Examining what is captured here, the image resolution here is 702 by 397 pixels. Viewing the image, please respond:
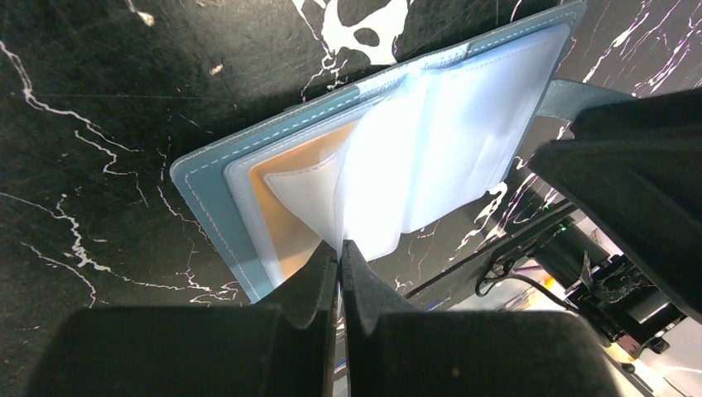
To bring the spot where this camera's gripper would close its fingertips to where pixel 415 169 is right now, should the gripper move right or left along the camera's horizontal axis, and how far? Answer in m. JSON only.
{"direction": "right", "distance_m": 0.033}

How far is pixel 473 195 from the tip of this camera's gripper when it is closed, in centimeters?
9.5

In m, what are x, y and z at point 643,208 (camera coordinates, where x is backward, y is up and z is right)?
(-0.127, -0.002, 0.108)

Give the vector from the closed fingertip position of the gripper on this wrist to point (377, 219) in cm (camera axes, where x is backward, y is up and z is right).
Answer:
(-1.8, 0.9, 1.8)

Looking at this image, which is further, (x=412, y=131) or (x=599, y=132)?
(x=599, y=132)

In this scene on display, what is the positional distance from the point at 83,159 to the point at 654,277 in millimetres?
179

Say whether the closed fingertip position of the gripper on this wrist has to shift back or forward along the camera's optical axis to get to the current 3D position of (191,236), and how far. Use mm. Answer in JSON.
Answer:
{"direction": "back", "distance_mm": 29}

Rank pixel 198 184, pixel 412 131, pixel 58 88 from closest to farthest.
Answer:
pixel 58 88
pixel 198 184
pixel 412 131

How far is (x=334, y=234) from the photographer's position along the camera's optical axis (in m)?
0.140

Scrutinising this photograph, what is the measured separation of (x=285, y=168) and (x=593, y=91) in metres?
0.150

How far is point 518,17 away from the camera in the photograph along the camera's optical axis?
0.425ft

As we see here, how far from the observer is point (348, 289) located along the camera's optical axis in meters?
0.090

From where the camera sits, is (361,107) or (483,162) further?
(483,162)

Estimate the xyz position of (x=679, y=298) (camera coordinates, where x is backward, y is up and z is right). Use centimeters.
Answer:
(-11.9, -3.2, 11.2)

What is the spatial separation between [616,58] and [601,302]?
10.08 inches

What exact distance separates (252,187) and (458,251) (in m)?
0.234

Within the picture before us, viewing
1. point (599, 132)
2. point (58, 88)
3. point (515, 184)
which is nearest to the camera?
point (58, 88)

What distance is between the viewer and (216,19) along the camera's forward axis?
0.077m

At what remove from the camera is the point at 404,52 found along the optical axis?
112 mm

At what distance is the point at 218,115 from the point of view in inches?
3.69

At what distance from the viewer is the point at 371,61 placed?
108mm

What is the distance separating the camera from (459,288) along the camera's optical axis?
40.1 centimetres

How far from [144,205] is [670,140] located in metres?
0.164

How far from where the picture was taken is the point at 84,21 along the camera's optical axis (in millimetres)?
65

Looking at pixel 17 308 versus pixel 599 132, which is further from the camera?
pixel 599 132

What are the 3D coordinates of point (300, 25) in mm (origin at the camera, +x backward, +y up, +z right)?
(-88, 44, -11)

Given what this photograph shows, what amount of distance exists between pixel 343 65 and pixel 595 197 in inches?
4.38
